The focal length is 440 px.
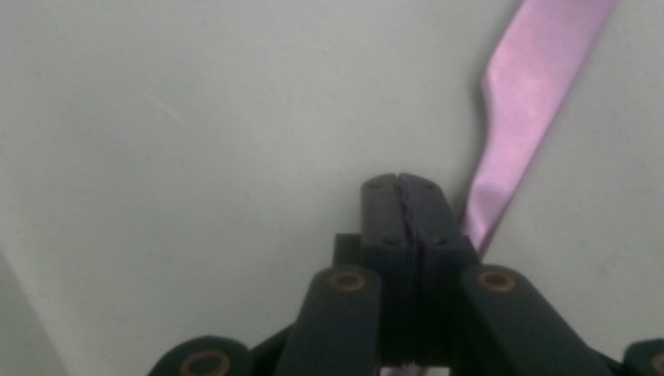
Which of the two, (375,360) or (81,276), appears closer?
(375,360)

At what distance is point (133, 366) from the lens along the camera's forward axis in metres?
0.117

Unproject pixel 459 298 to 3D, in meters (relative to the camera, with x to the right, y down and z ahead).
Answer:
(0.021, 0.018, 0.069)

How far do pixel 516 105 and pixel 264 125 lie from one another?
0.217 feet

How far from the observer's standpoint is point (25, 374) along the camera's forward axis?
0.113 metres

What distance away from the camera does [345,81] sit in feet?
0.378

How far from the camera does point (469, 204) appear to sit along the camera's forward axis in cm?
11.1

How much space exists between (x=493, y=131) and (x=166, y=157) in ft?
0.284

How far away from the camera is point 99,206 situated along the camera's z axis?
4.69 inches

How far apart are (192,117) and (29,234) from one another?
0.174 feet

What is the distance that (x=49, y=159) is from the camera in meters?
0.120

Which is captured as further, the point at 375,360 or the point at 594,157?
the point at 594,157

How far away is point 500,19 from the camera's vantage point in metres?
0.112

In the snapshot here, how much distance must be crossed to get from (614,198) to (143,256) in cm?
12.3

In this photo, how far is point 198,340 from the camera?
0.204 ft

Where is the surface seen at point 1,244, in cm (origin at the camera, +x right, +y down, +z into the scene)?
(-8.7, 1.5, 12.0)

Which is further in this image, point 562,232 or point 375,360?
point 562,232

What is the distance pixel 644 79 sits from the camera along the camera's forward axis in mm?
109

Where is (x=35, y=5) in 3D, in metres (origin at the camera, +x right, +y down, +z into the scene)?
(-0.081, -0.050, 0.122)

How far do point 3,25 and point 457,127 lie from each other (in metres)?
0.126

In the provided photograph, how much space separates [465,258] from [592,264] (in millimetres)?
56
